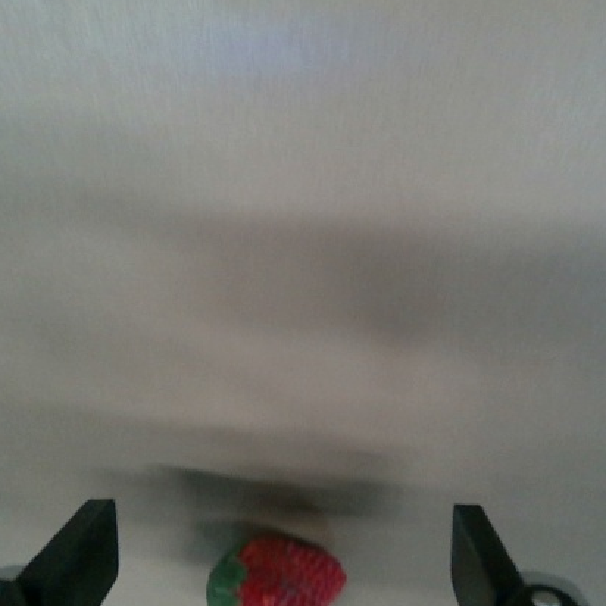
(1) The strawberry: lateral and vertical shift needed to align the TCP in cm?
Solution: The move is 0.3 cm left and 1.6 cm down.
